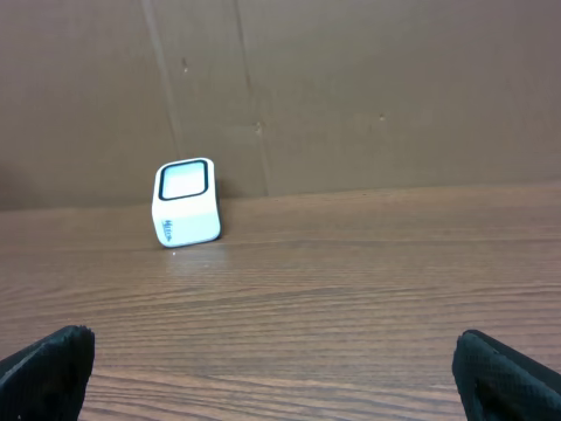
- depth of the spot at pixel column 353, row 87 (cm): 55.4
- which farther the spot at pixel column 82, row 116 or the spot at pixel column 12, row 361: spot at pixel column 82, row 116
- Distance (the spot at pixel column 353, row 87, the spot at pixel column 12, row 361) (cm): 54.9
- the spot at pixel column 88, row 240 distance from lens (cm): 58.6
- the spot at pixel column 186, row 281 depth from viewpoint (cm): 45.2
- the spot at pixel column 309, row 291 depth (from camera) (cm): 40.6
